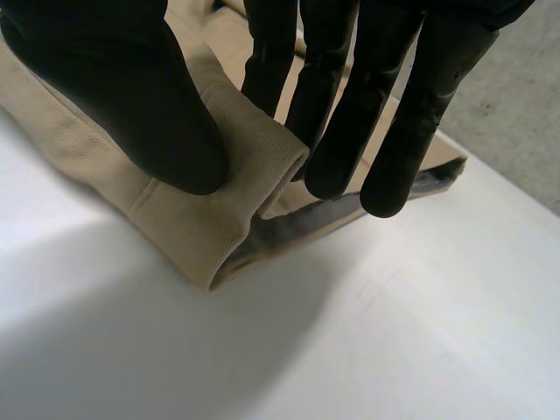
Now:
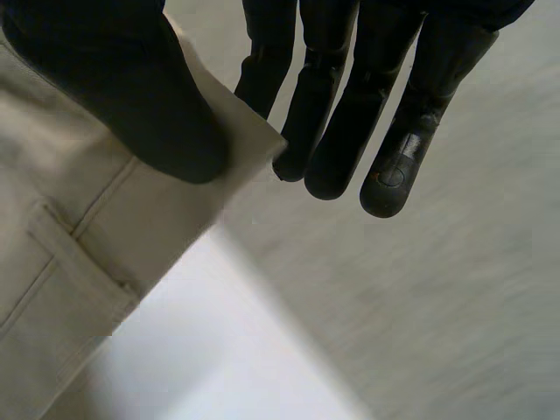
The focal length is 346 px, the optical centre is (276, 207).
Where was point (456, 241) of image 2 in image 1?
out of view
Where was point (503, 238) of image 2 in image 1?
out of view
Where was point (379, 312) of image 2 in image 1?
out of view
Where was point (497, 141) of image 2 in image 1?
out of view
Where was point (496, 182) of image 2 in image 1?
out of view
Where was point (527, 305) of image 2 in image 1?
out of view
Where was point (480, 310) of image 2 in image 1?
out of view
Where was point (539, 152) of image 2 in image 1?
out of view
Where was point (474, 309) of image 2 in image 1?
out of view
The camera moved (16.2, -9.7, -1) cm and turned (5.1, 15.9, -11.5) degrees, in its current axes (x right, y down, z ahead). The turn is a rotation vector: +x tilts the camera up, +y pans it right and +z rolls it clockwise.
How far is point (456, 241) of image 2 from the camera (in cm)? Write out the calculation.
In image 1: out of view, so can't triangulate
Depth ≈ 59.2 cm
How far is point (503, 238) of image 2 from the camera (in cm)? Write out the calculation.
In image 1: out of view, so can't triangulate
Depth ≈ 56.6 cm
